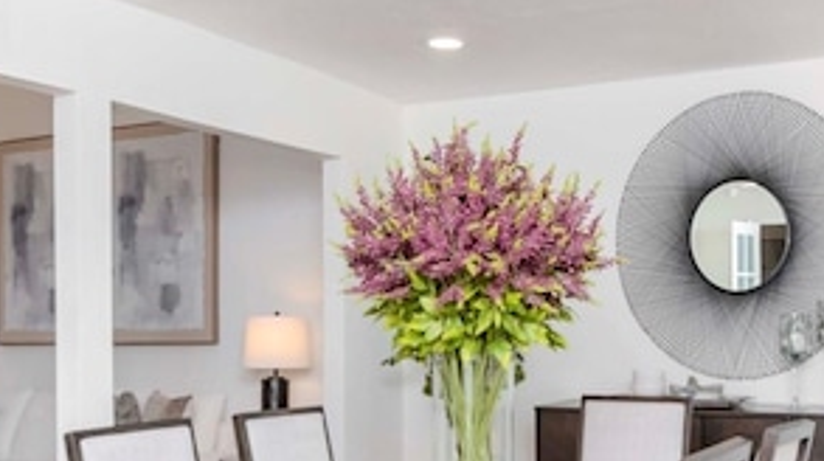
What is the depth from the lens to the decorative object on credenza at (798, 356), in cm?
453.9
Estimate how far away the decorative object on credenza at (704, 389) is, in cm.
463.7
